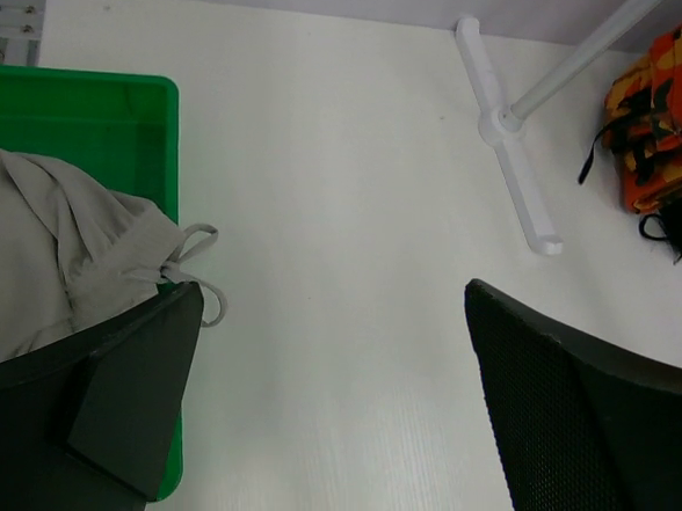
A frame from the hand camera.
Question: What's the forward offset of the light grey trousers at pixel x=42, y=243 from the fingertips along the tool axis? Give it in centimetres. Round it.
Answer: 12cm.

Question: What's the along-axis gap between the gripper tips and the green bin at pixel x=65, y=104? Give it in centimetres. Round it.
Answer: 30cm.

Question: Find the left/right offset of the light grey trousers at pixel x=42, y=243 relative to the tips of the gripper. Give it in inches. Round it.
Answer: 8in left.

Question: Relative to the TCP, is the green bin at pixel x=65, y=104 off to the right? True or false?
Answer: False.

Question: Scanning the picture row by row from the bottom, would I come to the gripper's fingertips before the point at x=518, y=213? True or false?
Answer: True.

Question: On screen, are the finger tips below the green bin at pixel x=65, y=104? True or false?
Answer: True.

